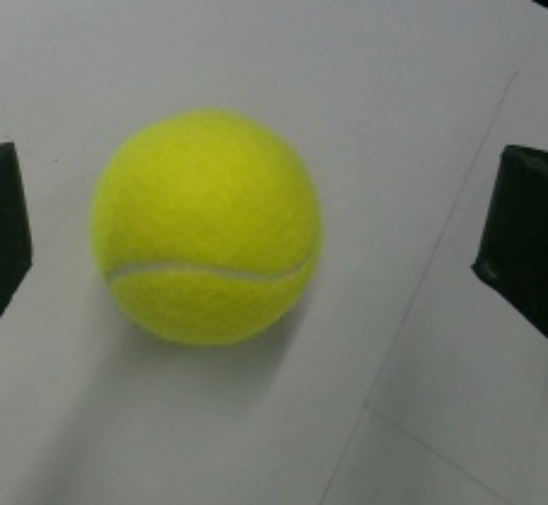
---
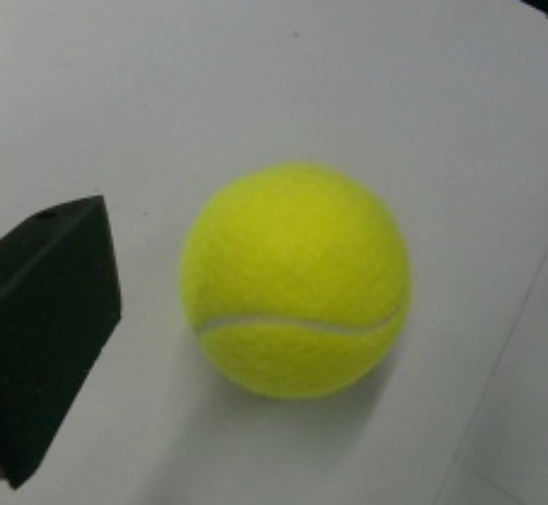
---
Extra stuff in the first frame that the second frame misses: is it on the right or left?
Right.
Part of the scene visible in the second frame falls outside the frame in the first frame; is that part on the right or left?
Left.
